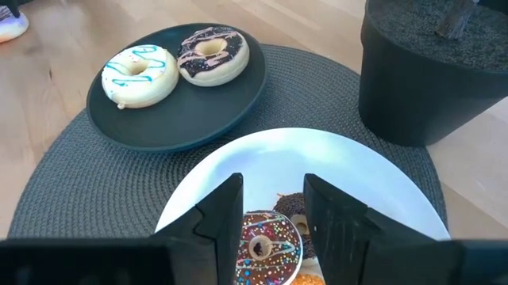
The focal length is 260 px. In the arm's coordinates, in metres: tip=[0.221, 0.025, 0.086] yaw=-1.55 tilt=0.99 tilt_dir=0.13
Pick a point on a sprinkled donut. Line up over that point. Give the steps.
Sprinkled donut: at (266, 247)
Where the gripper would land: (286, 227)
Offset right in the image ~ -0.013 m
Offset up in the image ~ -0.010 m
Image right, in the arm's axes = (cos(yaw), sin(yaw)) = (cos(-1.55), sin(-1.55)) = (0.021, -1.000)
Image up, in the arm's axes = (-sin(yaw), cos(yaw)) = (1.000, 0.021)
Move = offset right * image right + offset up * image up = -0.013 * (0.021, -1.000) + (-0.010) * (1.000, 0.021) = (-0.010, 0.013) m
Target = tip + move = (0.221, 0.025) + (-0.010, 0.013) = (0.211, 0.038) m
Length of the move = sqrt((-0.010)**2 + 0.013**2) = 0.016 m
Lined up before moving (within 0.02 m)? 0.016 < 0.02, so yes
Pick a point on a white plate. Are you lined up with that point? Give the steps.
White plate: at (333, 161)
Where the gripper would land: (286, 227)
Offset right in the image ~ 0.042 m
Offset up in the image ~ 0.066 m
Image right, in the arm's axes = (cos(yaw), sin(yaw)) = (cos(-1.55), sin(-1.55)) = (0.021, -1.000)
Image up, in the arm's axes = (-sin(yaw), cos(yaw)) = (1.000, 0.021)
Move = offset right * image right + offset up * image up = 0.042 * (0.021, -1.000) + 0.066 * (1.000, 0.021) = (0.067, -0.041) m
Target = tip + move = (0.221, 0.025) + (0.067, -0.041) = (0.288, -0.016) m
Length of the move = sqrt(0.067**2 + (-0.041)**2) = 0.079 m
Lined up (within 0.02 m)? 0.079 >= 0.02, so no
